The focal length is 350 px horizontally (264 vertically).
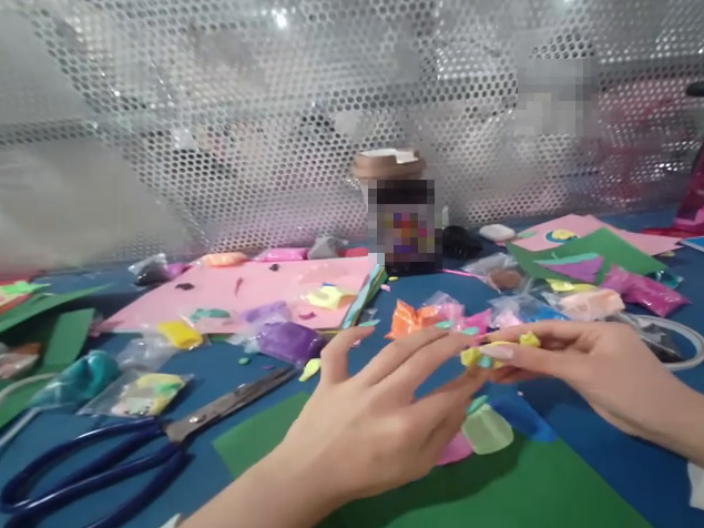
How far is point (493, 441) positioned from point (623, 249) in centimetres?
35.6

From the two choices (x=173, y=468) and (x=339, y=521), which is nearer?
(x=339, y=521)

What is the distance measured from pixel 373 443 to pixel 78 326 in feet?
1.47

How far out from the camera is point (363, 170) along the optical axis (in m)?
0.46

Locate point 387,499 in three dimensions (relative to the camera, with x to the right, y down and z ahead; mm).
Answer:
(18, 179, 174)

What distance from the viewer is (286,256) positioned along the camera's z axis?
0.59 meters

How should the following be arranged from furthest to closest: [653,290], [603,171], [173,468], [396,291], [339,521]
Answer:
[603,171] > [396,291] > [653,290] > [173,468] > [339,521]

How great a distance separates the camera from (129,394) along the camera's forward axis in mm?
319

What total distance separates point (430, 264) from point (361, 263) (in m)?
0.10

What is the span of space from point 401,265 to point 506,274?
0.14m

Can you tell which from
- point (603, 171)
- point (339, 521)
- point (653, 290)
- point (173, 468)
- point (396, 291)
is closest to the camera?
point (339, 521)

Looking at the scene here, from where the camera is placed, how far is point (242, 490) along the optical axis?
0.518 ft

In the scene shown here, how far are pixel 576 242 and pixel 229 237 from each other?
551mm

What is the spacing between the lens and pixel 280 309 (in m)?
0.41

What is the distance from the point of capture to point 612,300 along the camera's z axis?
11.91 inches

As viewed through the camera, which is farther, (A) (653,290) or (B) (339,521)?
(A) (653,290)

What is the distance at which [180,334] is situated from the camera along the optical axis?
0.40 metres

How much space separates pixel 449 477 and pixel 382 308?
24.3 centimetres

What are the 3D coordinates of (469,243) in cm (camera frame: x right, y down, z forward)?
(17.1, -3.9, 51.0)

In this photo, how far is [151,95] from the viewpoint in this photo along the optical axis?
0.54m

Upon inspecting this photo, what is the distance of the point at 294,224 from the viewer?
0.64m

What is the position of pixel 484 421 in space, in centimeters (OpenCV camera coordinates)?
(9.3, 14.6, 21.7)
